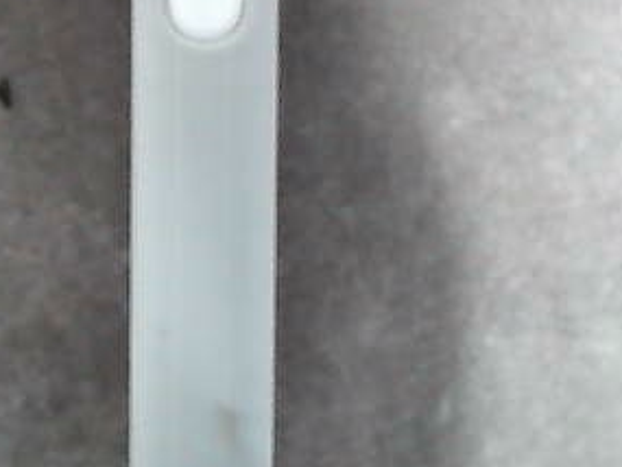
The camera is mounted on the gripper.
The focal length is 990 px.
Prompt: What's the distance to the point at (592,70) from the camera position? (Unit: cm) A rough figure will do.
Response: 16 centimeters

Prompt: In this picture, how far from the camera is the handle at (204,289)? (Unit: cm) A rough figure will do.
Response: 12 centimeters

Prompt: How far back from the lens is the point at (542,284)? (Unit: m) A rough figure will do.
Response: 0.15 meters

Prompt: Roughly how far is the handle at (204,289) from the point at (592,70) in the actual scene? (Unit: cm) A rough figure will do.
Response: 8 centimeters

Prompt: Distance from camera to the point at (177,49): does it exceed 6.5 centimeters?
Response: yep

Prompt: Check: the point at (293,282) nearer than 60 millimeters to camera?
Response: nope

